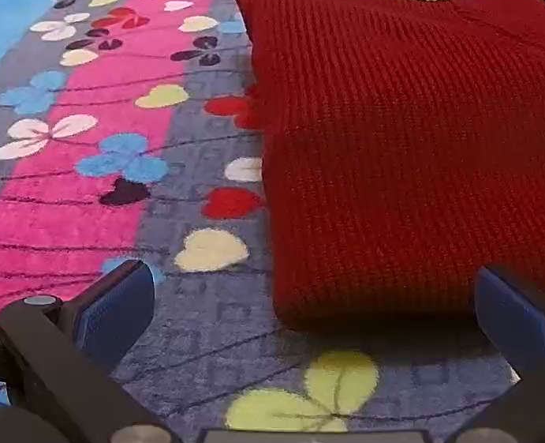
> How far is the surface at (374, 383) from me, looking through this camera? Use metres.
I'd say 0.280 metres.
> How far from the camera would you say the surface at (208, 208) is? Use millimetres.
Its depth is about 381 millimetres.
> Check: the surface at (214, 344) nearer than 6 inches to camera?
no
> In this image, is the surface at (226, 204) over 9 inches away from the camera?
yes
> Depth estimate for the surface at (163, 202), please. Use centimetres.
Depth: 38.6 centimetres.
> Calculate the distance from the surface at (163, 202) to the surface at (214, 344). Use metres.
About 0.121 metres, straight-line.
